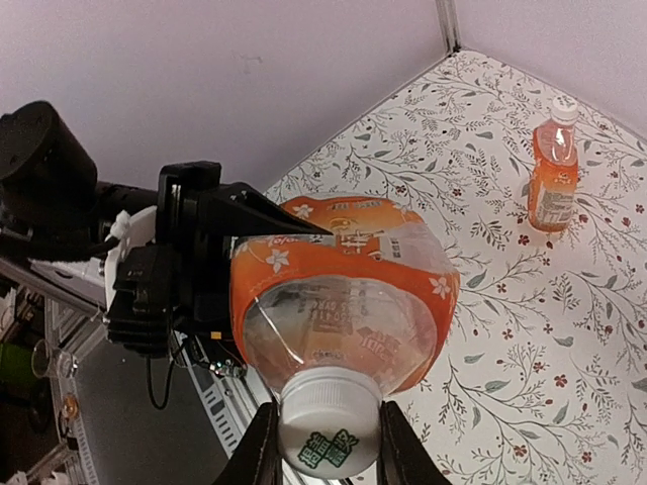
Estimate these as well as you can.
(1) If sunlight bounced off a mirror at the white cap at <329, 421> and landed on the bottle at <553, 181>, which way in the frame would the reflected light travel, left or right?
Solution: right
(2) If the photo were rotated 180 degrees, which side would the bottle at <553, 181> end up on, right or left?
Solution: left
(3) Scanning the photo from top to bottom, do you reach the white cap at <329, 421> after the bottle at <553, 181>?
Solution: yes
